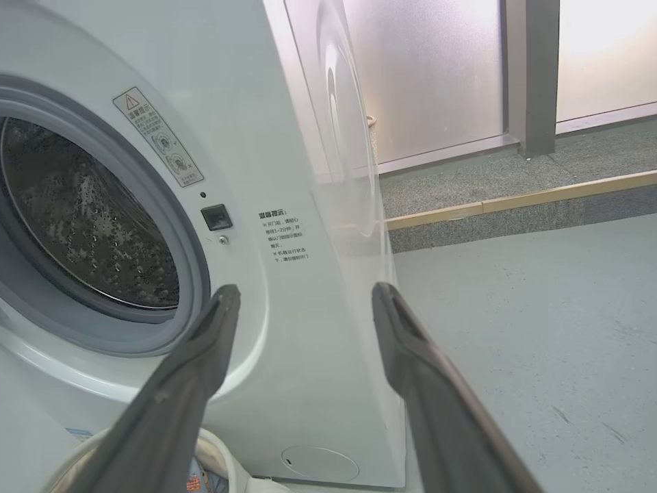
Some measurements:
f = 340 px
depth of the point at (589, 237) 89.4 centimeters
Find the distance between the point at (421, 154) and the camera. 125.1 centimeters
Taking depth into account, what's the distance between the point at (397, 33) and the point at (421, 154)? 40.3 centimeters
Which is nearer in depth, the point at (40, 218) or the point at (79, 51)? the point at (79, 51)
Tell me the distance between the camera and the point at (397, 33). 107.3 centimeters
Give me the range from the camera to the point at (150, 83). 22.6 centimeters
Guess how far the point at (20, 309) is from the lens. 42.1 centimeters
Judging from the image, how far is the point at (79, 51) from the point at (589, 237)? 108.5 centimeters
